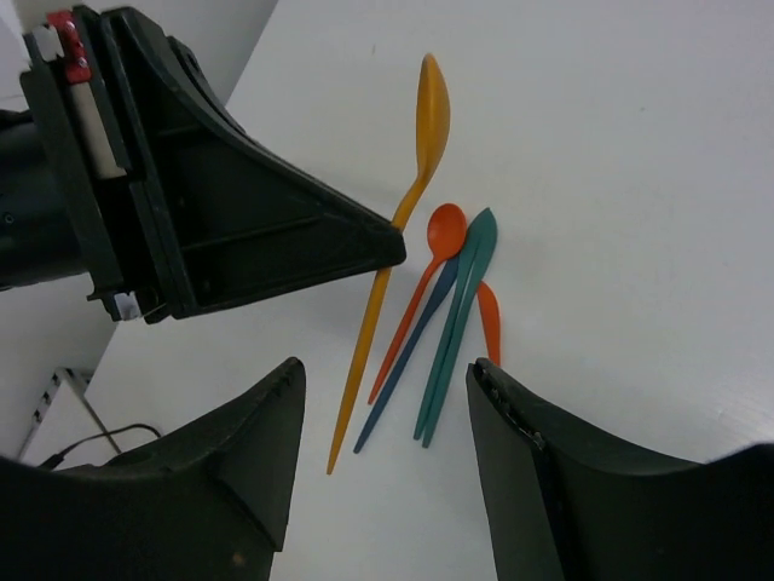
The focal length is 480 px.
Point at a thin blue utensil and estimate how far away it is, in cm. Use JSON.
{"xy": [448, 277], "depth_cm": 37.9}
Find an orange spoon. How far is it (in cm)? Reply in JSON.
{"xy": [448, 224], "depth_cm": 38.1}
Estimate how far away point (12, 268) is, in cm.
16.1
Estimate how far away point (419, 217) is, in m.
0.412
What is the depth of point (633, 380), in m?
0.289
